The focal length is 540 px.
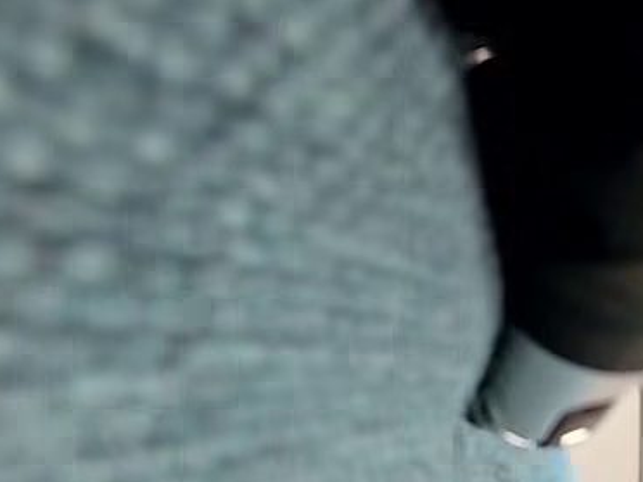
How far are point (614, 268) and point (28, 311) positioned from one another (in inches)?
2.50

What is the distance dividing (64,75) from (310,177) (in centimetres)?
2.0

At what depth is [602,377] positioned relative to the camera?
3.16 inches

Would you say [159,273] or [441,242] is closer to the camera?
[159,273]

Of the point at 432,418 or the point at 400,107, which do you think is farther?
the point at 432,418

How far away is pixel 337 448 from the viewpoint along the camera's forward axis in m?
0.061

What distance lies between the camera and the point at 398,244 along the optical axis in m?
0.062

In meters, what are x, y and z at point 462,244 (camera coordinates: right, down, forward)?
(0.019, 0.000, 0.072)

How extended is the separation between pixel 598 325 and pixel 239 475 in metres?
0.054

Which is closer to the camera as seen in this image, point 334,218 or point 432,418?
point 334,218

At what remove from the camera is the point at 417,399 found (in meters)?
0.073

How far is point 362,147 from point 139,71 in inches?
0.82

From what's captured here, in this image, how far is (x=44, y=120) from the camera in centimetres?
4.4

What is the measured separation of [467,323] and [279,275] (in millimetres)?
38

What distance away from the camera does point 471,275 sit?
76mm

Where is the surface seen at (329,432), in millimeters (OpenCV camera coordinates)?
(1, 22, 60)

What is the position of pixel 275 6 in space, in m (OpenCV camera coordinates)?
(-0.003, -0.019, 0.048)

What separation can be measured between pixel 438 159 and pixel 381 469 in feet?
0.131

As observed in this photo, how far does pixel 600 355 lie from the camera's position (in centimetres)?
7.7

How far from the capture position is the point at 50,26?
0.043 meters

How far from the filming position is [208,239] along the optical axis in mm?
49
